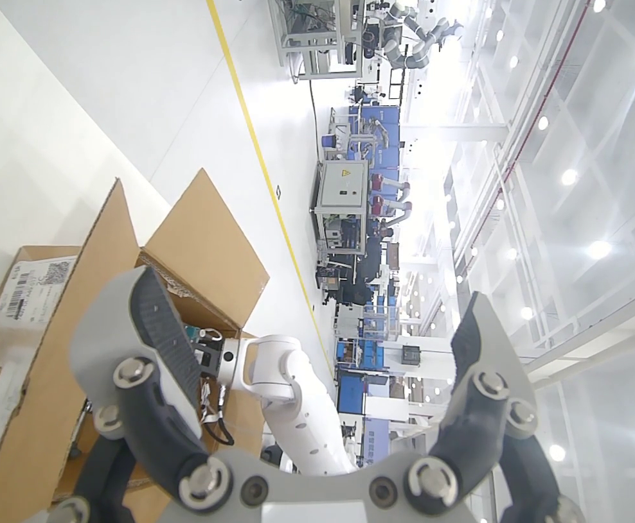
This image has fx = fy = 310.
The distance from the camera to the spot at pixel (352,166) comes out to 5.21 m.
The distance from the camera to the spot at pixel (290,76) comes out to 3.46 m.
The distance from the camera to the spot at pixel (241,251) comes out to 0.51 m.
